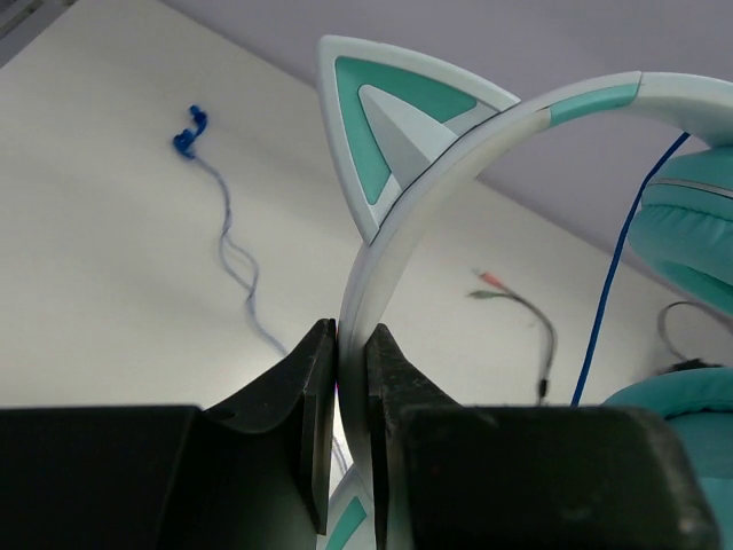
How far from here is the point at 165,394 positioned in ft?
1.23

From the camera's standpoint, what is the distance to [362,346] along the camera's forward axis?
0.13m

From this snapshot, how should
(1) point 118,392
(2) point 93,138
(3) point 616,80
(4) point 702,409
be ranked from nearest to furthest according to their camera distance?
(3) point 616,80 < (4) point 702,409 < (1) point 118,392 < (2) point 93,138

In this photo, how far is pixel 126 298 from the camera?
39.1cm

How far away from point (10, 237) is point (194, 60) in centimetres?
28.8

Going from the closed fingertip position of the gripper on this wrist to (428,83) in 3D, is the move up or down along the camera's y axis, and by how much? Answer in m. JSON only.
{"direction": "up", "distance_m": 0.067}

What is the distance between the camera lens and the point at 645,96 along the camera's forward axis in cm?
11.5

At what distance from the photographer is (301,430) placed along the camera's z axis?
3.01 inches

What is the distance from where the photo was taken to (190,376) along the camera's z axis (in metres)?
0.39

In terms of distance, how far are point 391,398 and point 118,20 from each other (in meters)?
0.60

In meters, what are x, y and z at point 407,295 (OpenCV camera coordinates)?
(0.043, 0.016, 0.519)

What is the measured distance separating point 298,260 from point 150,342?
164mm

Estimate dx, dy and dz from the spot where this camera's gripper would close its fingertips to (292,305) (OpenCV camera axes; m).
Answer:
(-0.072, 0.008, 0.306)

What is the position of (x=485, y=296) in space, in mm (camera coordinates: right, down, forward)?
(147, 19, 570)

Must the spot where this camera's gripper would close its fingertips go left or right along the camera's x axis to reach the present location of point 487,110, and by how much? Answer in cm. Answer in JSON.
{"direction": "right", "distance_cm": 3.6}

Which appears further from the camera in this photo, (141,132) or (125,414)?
(141,132)

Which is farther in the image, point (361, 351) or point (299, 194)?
point (299, 194)

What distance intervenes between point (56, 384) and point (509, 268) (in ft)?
1.70

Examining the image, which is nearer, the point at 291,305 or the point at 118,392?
the point at 118,392

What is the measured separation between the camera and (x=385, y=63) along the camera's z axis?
0.12 m

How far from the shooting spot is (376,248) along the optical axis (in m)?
0.12

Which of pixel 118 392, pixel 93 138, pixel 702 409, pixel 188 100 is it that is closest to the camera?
pixel 702 409

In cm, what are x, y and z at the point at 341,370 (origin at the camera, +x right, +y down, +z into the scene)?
(-0.8, 2.5, 12.8)

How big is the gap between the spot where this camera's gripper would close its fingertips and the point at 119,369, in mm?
301

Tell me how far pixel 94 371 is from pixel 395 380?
354 millimetres

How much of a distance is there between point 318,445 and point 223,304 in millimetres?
353

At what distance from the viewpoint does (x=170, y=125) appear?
0.48 m
